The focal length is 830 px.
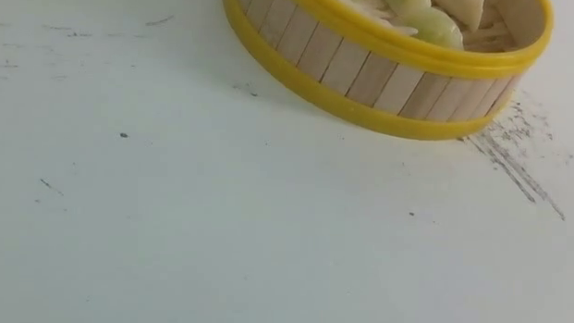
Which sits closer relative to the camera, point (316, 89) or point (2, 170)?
point (2, 170)

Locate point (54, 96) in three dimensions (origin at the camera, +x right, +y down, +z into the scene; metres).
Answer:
(-0.131, -0.037, 0.463)

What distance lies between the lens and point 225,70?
21.36 inches

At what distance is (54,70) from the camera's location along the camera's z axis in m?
0.48

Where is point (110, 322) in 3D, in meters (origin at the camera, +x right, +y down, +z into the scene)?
(-0.080, 0.073, 0.371)

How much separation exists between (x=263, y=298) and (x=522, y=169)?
0.823 ft

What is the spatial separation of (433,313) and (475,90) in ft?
0.54

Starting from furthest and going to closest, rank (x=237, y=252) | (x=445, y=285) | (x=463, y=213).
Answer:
(x=463, y=213)
(x=445, y=285)
(x=237, y=252)

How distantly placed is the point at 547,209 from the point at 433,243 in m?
0.11

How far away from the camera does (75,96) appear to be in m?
0.47

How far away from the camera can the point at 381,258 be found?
0.47 metres

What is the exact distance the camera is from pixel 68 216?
40.6cm

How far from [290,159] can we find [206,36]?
11.4 cm

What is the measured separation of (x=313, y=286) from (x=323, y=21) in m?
0.17

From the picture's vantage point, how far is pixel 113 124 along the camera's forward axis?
1.530 feet

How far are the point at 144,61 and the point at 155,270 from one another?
6.40 inches

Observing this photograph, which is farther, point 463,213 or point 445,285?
point 463,213

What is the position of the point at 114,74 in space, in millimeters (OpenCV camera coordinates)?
(-103, -52, 496)

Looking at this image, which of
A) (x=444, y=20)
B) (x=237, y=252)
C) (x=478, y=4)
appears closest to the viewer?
(x=237, y=252)

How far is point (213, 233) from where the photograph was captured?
43.6cm

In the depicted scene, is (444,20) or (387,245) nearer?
(387,245)

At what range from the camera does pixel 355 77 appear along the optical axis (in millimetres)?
535

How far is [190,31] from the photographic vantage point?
1.833 feet
